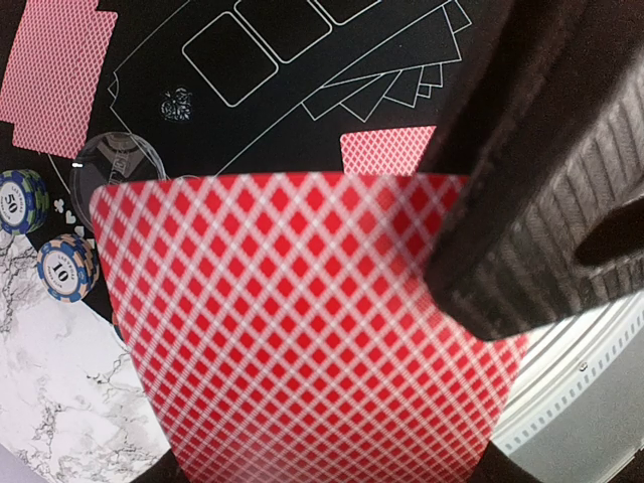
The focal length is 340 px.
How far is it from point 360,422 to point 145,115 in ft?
0.581

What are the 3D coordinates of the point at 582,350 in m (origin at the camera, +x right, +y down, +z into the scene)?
(0.238, 0.096, 0.247)

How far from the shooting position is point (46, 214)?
16.1cm

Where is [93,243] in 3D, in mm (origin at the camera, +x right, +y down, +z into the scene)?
(-142, -3, 171)

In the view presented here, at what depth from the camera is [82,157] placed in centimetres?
14.8

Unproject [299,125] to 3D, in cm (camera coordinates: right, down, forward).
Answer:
(-1.5, -6.3, 16.6)

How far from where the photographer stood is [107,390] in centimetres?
20.8

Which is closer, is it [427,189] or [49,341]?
[427,189]

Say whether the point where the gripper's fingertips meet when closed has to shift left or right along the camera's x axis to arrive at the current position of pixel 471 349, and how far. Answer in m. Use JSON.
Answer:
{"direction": "right", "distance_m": 0.021}

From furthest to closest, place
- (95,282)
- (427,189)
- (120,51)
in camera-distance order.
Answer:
(95,282) > (120,51) > (427,189)

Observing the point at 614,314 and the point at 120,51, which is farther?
the point at 614,314

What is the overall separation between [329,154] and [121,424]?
0.264 metres

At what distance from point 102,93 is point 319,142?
12.8 centimetres

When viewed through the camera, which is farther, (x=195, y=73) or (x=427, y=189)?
(x=195, y=73)

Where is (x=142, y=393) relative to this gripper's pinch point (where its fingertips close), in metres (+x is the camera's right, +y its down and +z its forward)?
(-0.139, 0.055, 0.118)

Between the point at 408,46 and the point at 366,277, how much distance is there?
16.4 centimetres

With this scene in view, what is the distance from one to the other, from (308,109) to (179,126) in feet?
0.224

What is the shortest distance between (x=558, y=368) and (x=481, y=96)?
316 mm

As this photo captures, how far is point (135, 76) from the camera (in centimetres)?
14.7

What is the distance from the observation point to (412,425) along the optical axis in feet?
0.172

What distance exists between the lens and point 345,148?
0.172m

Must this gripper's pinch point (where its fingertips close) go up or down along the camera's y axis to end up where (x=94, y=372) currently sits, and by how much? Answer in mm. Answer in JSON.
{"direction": "down", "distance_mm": 41}

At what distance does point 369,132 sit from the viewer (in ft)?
0.558

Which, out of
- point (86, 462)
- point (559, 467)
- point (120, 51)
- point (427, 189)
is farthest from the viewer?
point (559, 467)

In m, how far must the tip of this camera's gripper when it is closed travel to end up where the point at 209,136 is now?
0.145

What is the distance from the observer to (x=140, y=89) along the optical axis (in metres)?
0.150

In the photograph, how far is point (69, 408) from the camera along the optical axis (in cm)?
21.2
